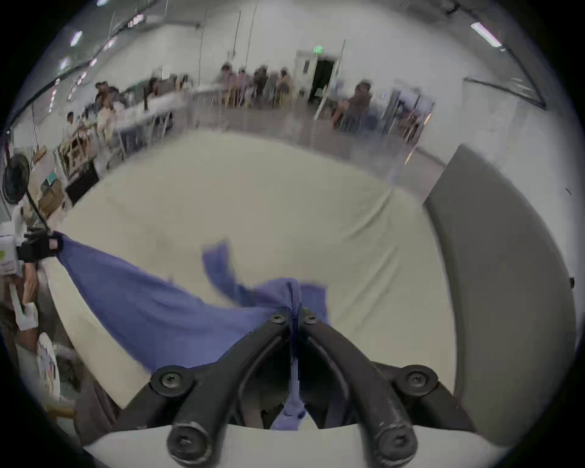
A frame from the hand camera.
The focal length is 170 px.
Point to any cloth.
[152, 303]
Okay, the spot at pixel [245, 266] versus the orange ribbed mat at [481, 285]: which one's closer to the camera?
No orange ribbed mat in this image.
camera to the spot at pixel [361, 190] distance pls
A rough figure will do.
89cm.
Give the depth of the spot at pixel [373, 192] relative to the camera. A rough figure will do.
90cm.
